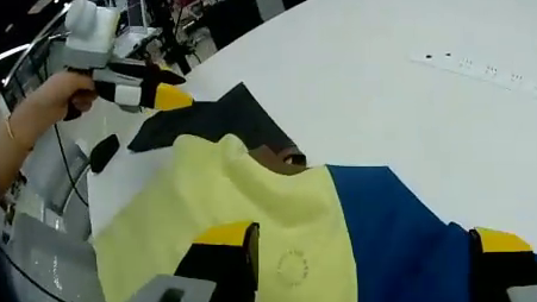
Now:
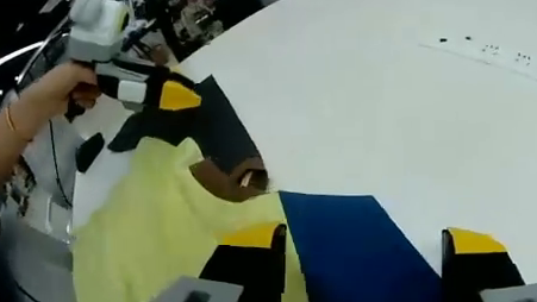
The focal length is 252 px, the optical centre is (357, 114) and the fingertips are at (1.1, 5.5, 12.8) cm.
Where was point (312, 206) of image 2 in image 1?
[352, 176]
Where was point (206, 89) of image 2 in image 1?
[237, 95]
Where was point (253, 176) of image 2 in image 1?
[293, 160]
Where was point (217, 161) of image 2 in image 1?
[269, 147]
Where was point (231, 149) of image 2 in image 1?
[270, 140]
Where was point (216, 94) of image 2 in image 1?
[247, 98]
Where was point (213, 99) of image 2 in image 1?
[244, 102]
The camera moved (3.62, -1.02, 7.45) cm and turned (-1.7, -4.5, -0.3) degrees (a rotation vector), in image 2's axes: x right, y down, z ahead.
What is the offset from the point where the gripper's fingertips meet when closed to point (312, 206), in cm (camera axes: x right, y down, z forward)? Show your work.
Same point in image 1: (352, 176)
Lens distortion: small
Corrected for the turn = (352, 176) rotated by (1.7, 4.5, 0.3) degrees = (371, 168)
Disparity in x = 371 - 312 = 59 px
Pixels from centre = 371 - 357 = 14 px
Depth = (focal length × move right - pixels from centre × move ahead) / disparity = (252 × 3.62 - 14 × 7.45) / 59 = (912.24 - 104.3) / 59 = 807.94 / 59 = 13.7 cm
Right of the camera ≈ -2.6 cm
Down from the camera ≈ 5.3 cm
From the fingertips = (right, down, depth) - fingertips = (-2.6, 5.3, 13.7) - (1.1, 5.5, 12.8) = (-3.7, -0.2, 0.9) cm
Between the fingers? maybe
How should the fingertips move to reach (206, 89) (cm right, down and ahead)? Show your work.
Same point in image 1: (237, 95)
Lens distortion: too large to triangulate
Depth ≈ 27.7 cm
Right of the camera ≈ -19.2 cm
Down from the camera ≈ -3.2 cm
From the fingertips = (right, down, depth) - fingertips = (-19.2, -3.2, 27.7) - (1.1, 5.5, 12.8) = (-20.3, -8.7, 14.9) cm
Between the fingers? no
